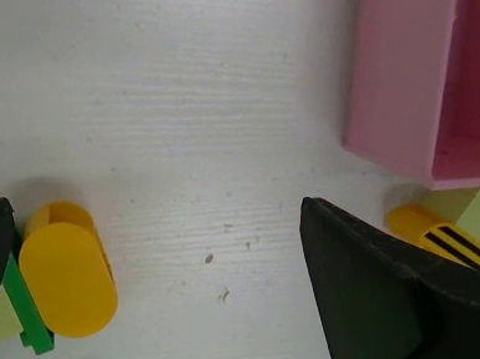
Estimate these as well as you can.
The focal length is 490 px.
Q1. After rotating the image 360 degrees, does the orange striped lego seen at (439, 234) appear to the left of the rounded yellow lego seen at (66, 268)?
A1. no

Q2. Pushing the rounded yellow lego seen at (66, 268) in a straight line until it touches the orange striped lego seen at (439, 234): which way does the rounded yellow lego seen at (66, 268) travel in the camera's view, right or left?
A2. right

Q3. To get the pink container seen at (405, 38) more centred, should the arm rotate the camera a bit left?
A3. no

